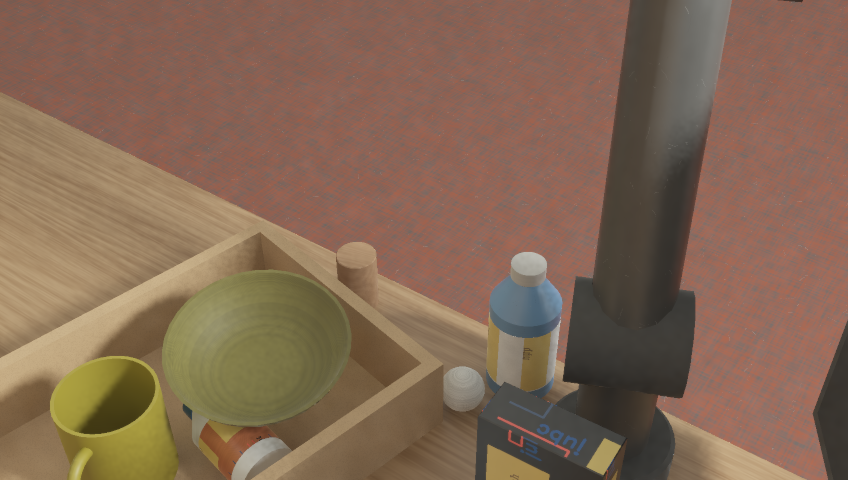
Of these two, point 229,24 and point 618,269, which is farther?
point 229,24

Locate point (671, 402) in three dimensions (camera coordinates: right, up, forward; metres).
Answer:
(0.463, -0.304, 1.888)

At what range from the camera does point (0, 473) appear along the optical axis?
2.804 ft

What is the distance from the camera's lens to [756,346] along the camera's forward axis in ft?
6.546

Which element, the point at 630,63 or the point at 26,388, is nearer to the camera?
the point at 630,63

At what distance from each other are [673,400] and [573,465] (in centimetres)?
129.9

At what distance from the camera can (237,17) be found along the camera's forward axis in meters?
3.037

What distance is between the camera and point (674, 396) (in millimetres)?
749

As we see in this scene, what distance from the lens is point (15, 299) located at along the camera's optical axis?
1.021 meters

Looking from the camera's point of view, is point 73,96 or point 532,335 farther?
point 73,96

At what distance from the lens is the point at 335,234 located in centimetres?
226.4

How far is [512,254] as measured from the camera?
2.209 meters

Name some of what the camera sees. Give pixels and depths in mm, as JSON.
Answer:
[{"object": "ball", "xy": [463, 388], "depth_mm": 881}, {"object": "bowl", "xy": [256, 348], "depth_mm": 881}]

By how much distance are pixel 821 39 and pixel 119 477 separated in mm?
2645

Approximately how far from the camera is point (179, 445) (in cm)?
87.6

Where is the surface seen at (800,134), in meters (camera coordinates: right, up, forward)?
(0.951, 0.266, 2.551)

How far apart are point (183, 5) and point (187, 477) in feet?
8.159

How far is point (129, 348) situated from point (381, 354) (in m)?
0.239
